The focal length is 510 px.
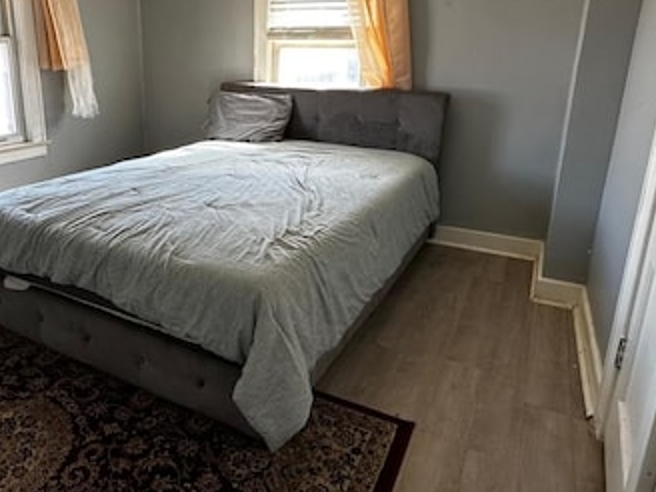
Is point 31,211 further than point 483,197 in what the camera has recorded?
No

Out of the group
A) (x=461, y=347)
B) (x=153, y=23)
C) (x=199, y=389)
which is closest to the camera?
(x=199, y=389)

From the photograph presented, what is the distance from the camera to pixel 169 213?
199 centimetres

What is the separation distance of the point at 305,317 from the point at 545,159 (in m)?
2.31

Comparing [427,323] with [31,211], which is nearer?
[31,211]

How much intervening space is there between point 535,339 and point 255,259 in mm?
1537

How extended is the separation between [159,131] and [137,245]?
9.53 ft

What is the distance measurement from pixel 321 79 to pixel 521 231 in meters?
1.72

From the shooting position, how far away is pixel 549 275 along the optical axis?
117 inches

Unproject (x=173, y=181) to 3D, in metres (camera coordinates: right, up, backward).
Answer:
(-0.77, 0.32, -2.41)

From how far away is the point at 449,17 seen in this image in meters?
3.29

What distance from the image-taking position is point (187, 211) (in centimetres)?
203

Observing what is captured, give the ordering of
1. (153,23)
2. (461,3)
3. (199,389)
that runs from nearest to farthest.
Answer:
(199,389)
(461,3)
(153,23)

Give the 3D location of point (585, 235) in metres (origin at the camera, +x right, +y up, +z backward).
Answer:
(1.28, 0.08, -2.88)

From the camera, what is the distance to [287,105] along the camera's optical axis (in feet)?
11.7

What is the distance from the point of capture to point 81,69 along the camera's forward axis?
3361mm

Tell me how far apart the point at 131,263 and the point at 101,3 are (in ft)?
9.65

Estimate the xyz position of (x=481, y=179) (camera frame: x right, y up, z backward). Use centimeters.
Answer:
(97, 46, -353)

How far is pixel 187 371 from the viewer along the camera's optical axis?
1.73 metres

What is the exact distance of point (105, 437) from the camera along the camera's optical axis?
1740 mm

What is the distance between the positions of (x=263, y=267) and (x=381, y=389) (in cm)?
82

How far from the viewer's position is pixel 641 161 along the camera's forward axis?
6.77ft
